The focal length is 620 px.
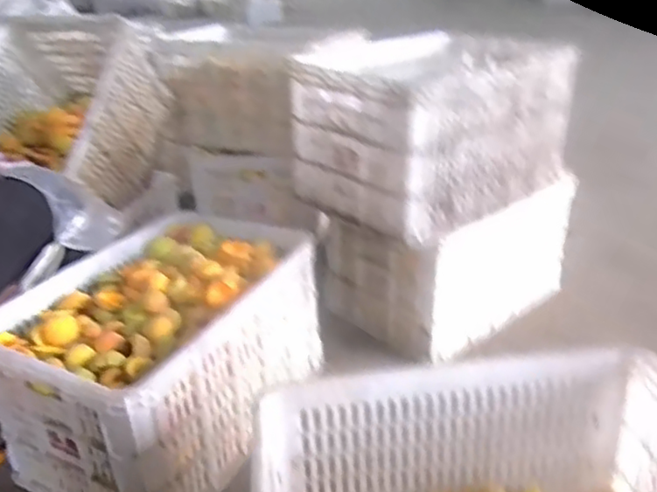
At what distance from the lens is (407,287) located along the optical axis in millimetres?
1114

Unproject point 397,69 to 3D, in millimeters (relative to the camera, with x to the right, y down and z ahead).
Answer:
(138, -353, 1246)

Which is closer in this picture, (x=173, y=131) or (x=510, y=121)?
(x=510, y=121)

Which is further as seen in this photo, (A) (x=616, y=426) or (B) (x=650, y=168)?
(B) (x=650, y=168)

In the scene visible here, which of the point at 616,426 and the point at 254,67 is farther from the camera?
the point at 254,67

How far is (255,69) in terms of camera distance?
1.553 meters

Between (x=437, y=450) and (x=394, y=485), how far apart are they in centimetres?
7.2

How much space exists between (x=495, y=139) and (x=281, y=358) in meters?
0.529

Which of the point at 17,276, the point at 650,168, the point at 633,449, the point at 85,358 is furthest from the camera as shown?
the point at 650,168

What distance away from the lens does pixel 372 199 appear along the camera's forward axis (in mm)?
1076

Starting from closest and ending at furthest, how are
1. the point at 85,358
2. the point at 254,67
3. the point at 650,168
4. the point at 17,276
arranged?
the point at 85,358, the point at 17,276, the point at 254,67, the point at 650,168

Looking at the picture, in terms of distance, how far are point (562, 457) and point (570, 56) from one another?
71.9 cm

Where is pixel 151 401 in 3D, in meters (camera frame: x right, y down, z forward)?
(-0.224, 0.198, 0.793)

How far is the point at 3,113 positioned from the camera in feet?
4.970

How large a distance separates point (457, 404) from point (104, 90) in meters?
0.972

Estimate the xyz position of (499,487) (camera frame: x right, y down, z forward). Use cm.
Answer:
(22.5, 31.9, 82.6)

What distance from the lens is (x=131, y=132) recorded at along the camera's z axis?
1391 millimetres

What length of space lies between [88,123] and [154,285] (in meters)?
0.440

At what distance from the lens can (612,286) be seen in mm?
1888

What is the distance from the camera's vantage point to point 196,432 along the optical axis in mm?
870

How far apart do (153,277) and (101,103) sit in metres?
0.489

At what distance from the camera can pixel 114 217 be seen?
122.6 cm

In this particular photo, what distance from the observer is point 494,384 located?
812mm
